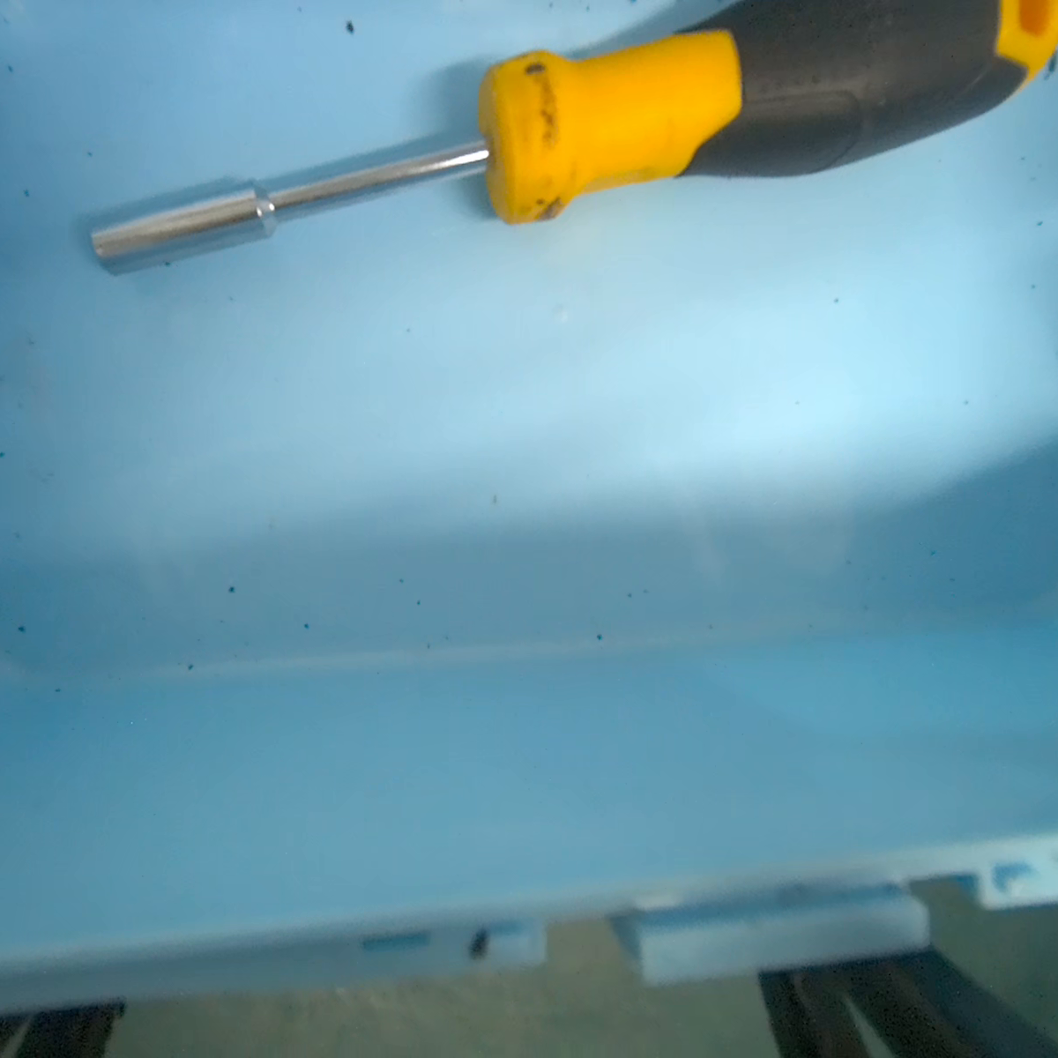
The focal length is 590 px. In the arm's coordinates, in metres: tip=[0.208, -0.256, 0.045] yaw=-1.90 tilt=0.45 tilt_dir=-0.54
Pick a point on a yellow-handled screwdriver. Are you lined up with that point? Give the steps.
Yellow-handled screwdriver: pixel (793, 85)
Spot straight below the gripper: (429, 773)
Gap right in the image ≈ 0.060 m
Gap up in the image ≈ 0.119 m
Image right, in the arm's axes = (cos(yaw), sin(yaw)) = (cos(-1.90), sin(-1.90)) = (-0.323, -0.946)
Image up, in the arm's axes = (-sin(yaw), cos(yaw)) = (0.946, -0.323)
Move = gap right × image right + gap up × image up = 0.060 × (-0.323, -0.946) + 0.119 × (0.946, -0.323) = (0.093, -0.095) m
Goal = tip + move = (0.208, -0.256) + (0.093, -0.095) = (0.301, -0.351) m
Distance to move = √(0.093² + (-0.095)²) = 0.133 m
Lined up (within 0.02 m)? 0.133 ≥ 0.02, so no
